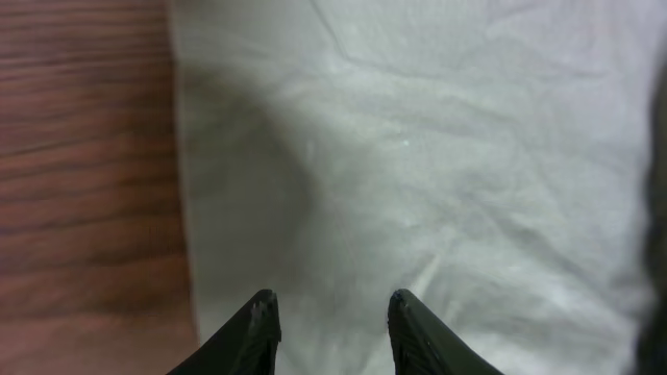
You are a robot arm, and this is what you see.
Q: How much left-right adjustment before the fingers are lined up with the cloth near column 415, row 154? (in mm)
A: 38 right
Q: how far do I still have to push forward to be even with the cloth
(in mm) Just the number.
A: 80
